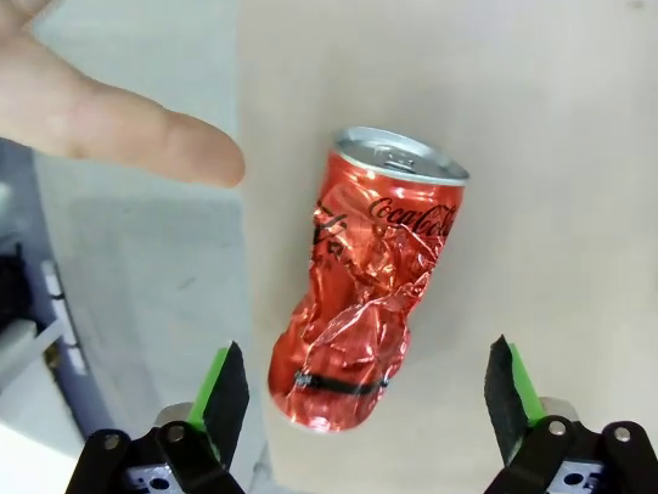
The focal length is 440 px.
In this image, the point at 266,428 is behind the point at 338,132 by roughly 80 millimeters.
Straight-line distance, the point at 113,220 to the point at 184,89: 461 millimeters.
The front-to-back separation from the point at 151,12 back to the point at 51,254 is 349 millimeters.
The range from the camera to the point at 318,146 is 180 millimeters.
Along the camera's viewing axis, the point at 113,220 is 1203 millimeters out.
